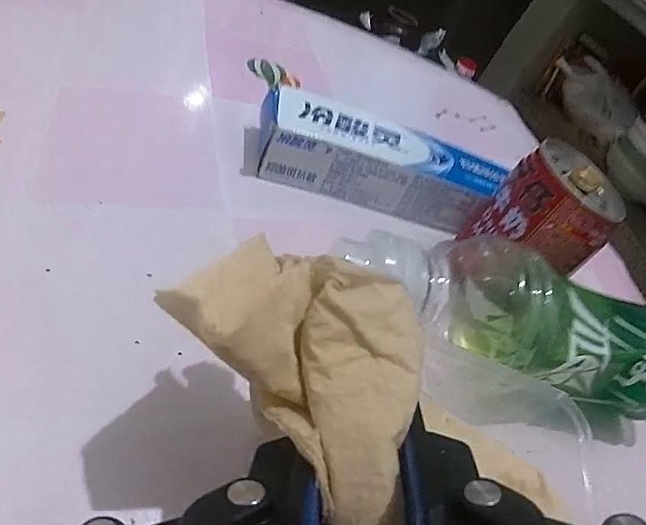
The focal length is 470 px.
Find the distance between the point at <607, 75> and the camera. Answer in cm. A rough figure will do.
about 88 cm

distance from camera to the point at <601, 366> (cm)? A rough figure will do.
about 19 cm

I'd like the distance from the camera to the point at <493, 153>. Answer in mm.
about 406 mm

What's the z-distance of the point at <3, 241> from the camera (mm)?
about 169 mm

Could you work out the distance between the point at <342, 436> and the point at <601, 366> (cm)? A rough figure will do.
about 16 cm

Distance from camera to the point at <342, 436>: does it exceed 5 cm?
yes

